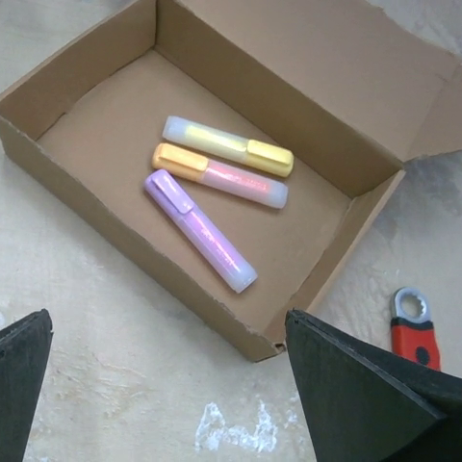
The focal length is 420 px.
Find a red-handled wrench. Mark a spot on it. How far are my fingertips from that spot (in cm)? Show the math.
Where the fingertips would meet: at (169, 310), depth: about 14.8 cm
Red-handled wrench: at (415, 332), depth: about 32.6 cm
Ahead = object depth - fingertip depth = 32.6 - 14.8 = 17.8 cm
Right of the fingertips: about 19.1 cm
Down from the fingertips: about 4.9 cm
Straight-line distance = sqrt(ahead^2 + right^2 + down^2) = sqrt(17.8^2 + 19.1^2 + 4.9^2) = 26.6 cm
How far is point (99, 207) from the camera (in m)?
0.290
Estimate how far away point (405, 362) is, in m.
0.094
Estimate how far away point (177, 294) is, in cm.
31.0
